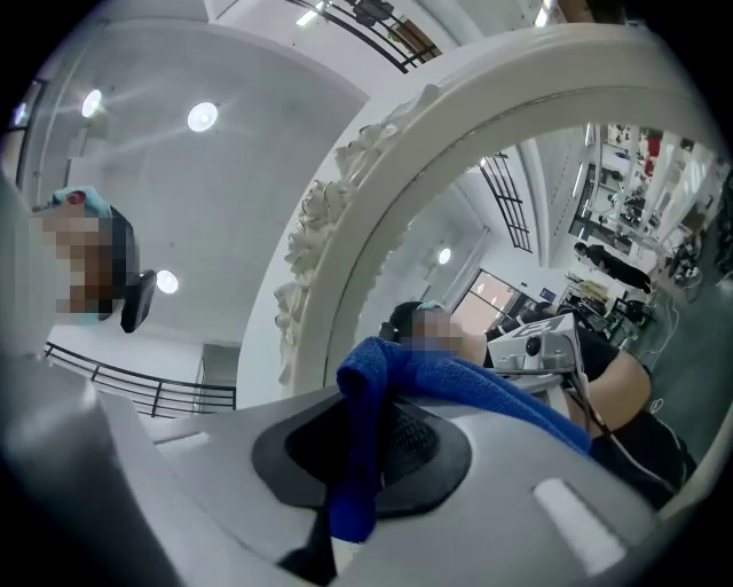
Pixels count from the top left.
How far apart, point to point, are the cloth @ [372, 390] and point [447, 156]? Answer: 16.8 centimetres.
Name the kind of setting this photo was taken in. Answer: A large indoor workspace
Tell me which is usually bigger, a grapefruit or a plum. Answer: A grapefruit is usually bigger than a plum.
Is it point [459, 153] or point [320, 341] that's closer to the camera? Answer: Point [459, 153].
Is point [447, 156] in front of point [338, 329], as seen from the camera? Answer yes or no. Answer: Yes.
How far from the camera would you say the cloth @ [372, 390] is? Answer: 8.4 centimetres.
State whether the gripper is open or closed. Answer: The gripper is closed on a blue cloth.
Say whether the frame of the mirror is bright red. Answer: No, it isn't.
